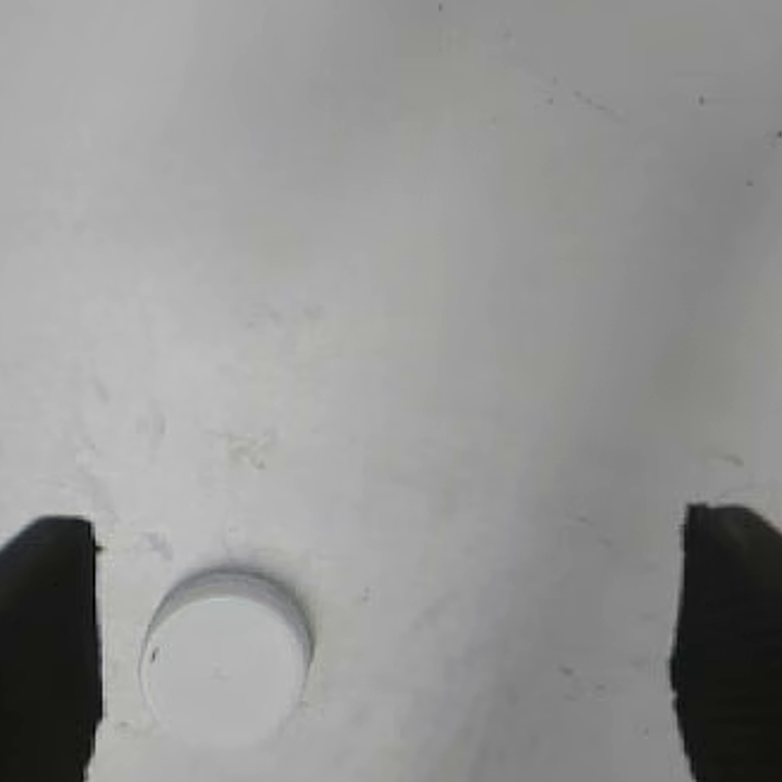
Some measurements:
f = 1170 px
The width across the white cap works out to 3.7 cm.
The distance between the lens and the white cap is 27.1 cm.
